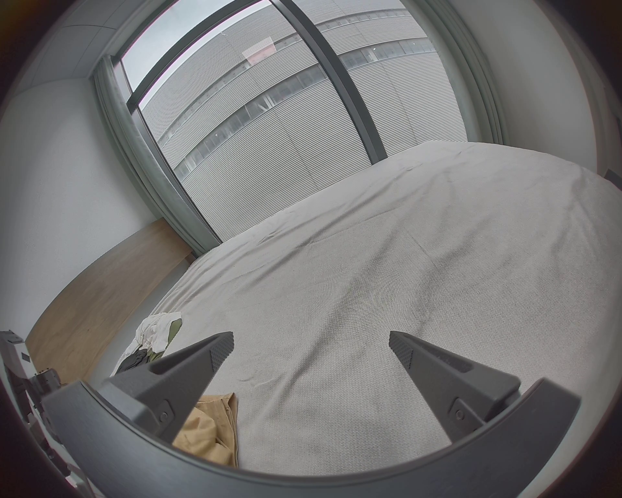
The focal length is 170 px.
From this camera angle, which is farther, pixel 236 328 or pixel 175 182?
pixel 175 182

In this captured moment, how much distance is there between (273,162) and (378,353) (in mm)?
1162

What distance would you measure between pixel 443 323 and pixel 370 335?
0.078 meters

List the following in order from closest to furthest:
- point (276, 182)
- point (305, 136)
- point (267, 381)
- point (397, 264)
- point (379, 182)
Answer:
1. point (267, 381)
2. point (397, 264)
3. point (379, 182)
4. point (305, 136)
5. point (276, 182)

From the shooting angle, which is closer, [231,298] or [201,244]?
[231,298]

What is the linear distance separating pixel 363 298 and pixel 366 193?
411 millimetres

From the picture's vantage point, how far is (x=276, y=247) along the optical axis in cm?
51.7

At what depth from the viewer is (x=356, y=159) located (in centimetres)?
100.8

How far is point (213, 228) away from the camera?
1264 mm

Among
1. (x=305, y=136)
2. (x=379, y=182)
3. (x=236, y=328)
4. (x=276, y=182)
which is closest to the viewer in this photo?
(x=236, y=328)

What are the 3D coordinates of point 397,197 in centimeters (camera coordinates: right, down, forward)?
(22.2, -13.4, 38.6)

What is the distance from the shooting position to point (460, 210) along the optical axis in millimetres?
230

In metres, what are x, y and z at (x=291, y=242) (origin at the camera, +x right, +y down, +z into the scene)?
(-0.053, -0.025, 0.485)

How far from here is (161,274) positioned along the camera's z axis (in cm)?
91.7

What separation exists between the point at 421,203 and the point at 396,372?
12.90 inches

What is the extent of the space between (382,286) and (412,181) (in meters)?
0.381

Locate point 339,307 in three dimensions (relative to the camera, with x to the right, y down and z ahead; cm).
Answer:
(4.0, 7.7, 21.8)

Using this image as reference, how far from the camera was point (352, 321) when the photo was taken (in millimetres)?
191

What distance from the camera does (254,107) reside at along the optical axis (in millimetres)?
847

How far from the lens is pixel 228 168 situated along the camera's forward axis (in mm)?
1039

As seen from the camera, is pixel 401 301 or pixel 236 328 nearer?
pixel 401 301

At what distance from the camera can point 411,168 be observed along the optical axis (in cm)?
51.1

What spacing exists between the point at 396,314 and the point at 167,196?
1.484 meters
